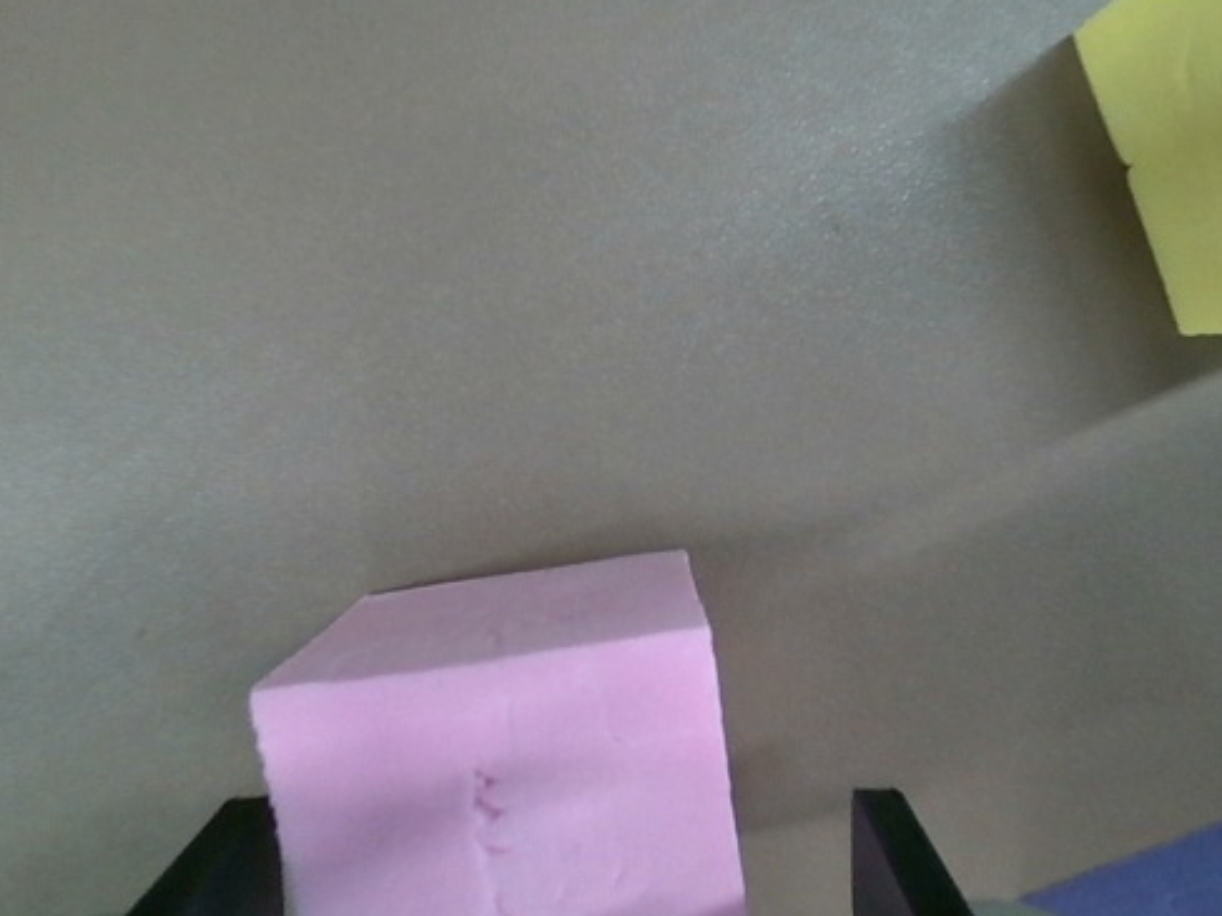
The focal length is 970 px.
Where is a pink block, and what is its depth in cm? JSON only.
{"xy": [493, 754], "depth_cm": 13.1}
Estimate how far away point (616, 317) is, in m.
0.185
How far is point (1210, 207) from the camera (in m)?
0.161
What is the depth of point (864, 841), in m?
0.141
